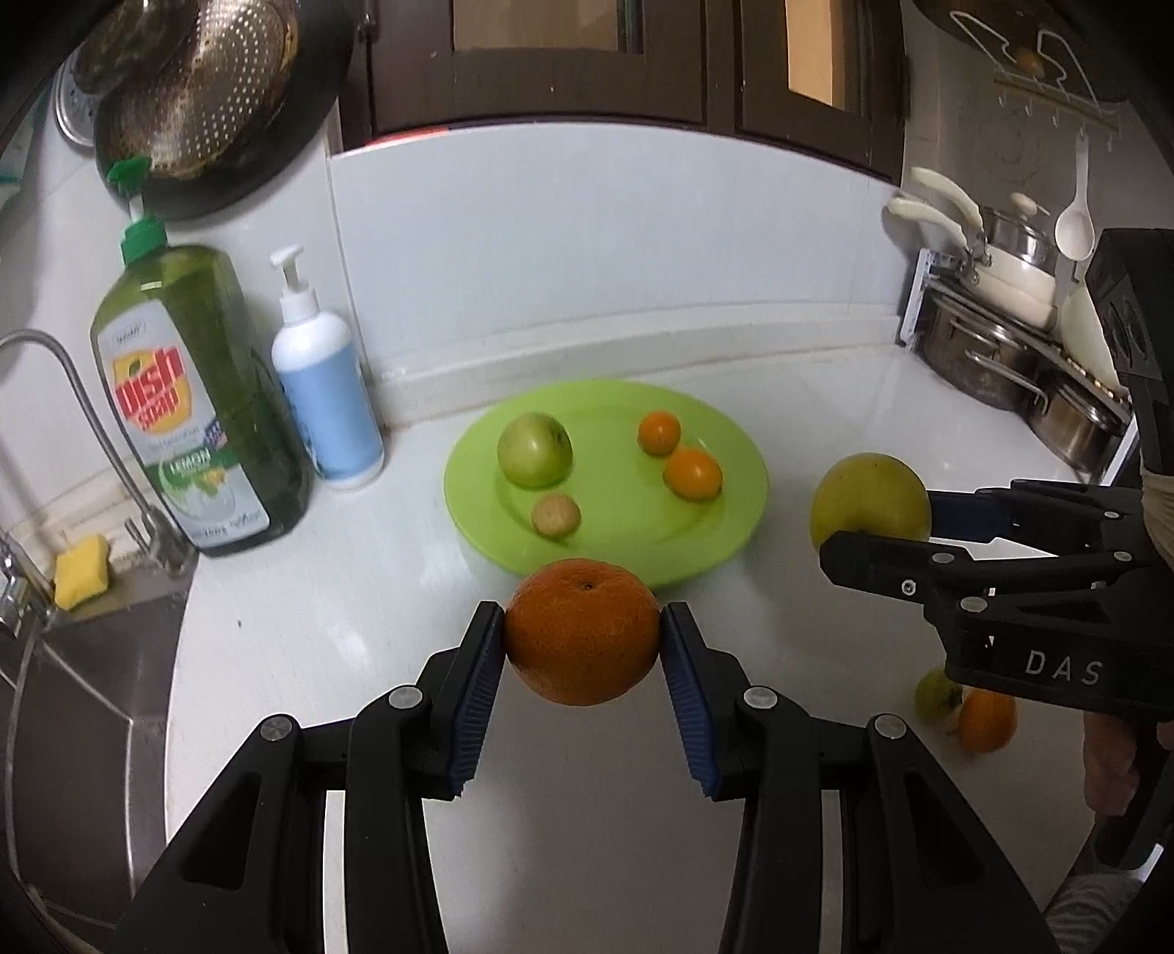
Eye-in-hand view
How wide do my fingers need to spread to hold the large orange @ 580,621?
~4 centimetres
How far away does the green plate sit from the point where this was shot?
~28 centimetres
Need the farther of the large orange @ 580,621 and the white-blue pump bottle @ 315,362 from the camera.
The white-blue pump bottle
